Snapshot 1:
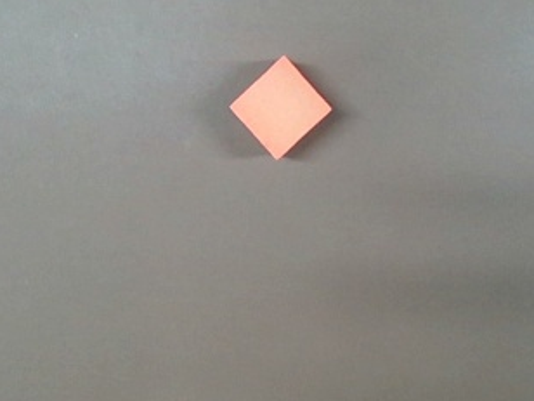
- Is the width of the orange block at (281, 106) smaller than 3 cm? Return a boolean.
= False
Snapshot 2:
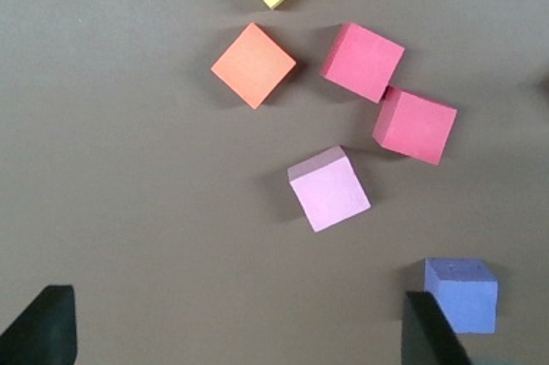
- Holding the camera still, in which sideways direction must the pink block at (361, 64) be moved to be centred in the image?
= left
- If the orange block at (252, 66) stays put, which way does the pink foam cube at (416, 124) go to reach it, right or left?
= left
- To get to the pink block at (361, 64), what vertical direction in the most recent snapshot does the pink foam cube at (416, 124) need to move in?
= up
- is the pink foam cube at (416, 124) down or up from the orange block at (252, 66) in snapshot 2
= down
